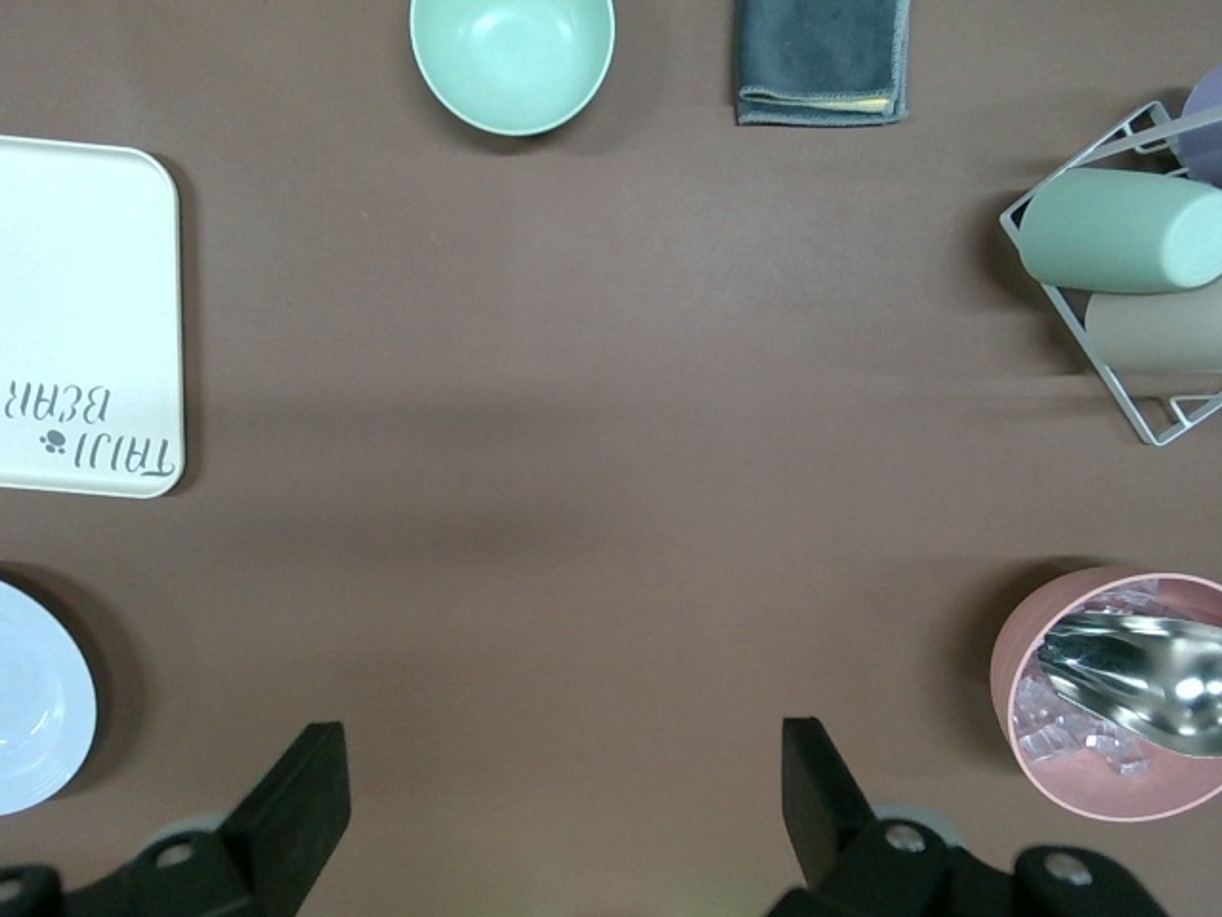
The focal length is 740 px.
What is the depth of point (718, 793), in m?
0.647
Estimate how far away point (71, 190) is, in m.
0.549
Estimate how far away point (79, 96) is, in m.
0.538
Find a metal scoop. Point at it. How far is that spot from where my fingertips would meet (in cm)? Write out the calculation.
Where the fingertips would meet: at (566, 730), depth: about 16.4 cm
Metal scoop: at (1146, 673), depth: about 55.6 cm
Ahead = object depth - fingertip depth = 55.6 - 16.4 = 39.2 cm
Right of the fingertips: about 41.4 cm
Down from the fingertips: about 10.1 cm
Total distance = sqrt(ahead^2 + right^2 + down^2) = sqrt(39.2^2 + 41.4^2 + 10.1^2) = 57.9 cm
